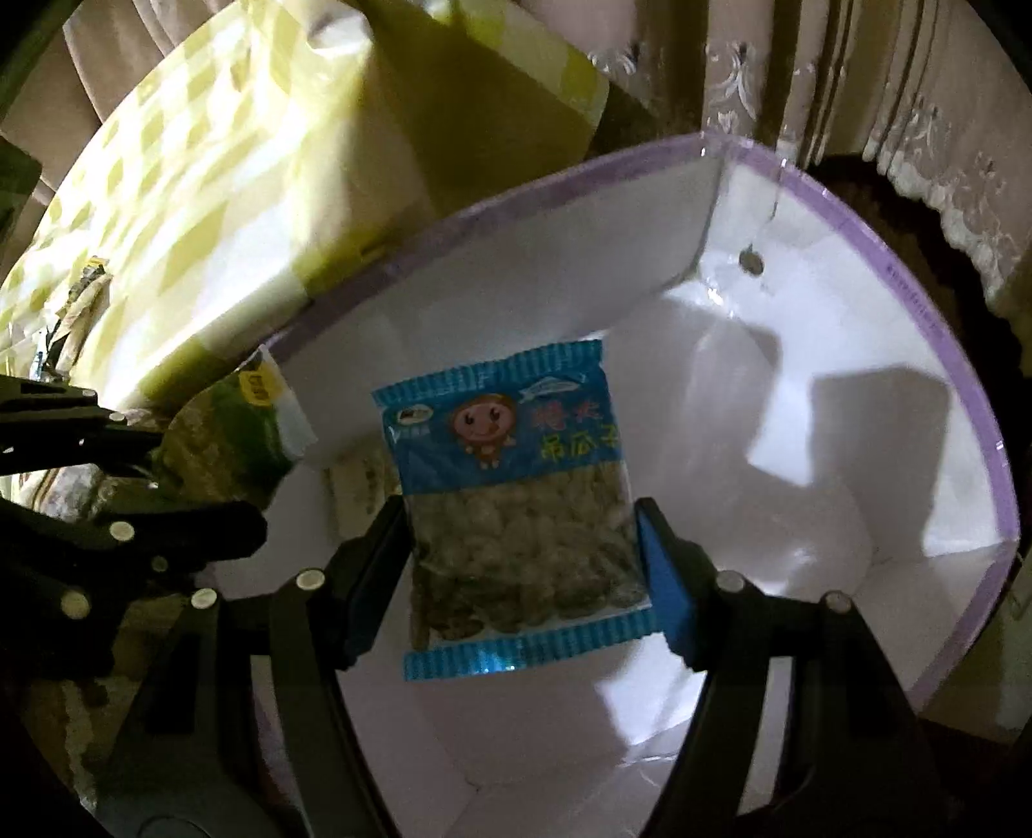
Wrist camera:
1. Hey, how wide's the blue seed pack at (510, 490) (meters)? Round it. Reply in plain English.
The blue seed pack at (510, 490) measures 0.06 m across.
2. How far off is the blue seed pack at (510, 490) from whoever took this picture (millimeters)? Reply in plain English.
In this image, the depth of the blue seed pack at (510, 490) is roughly 109 mm.
